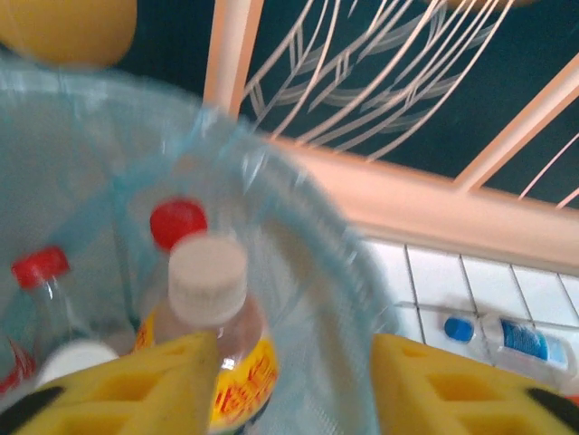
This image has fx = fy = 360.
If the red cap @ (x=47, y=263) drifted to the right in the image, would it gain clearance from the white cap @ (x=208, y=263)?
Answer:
No
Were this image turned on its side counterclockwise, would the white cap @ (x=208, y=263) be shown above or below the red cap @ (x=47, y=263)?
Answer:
Above
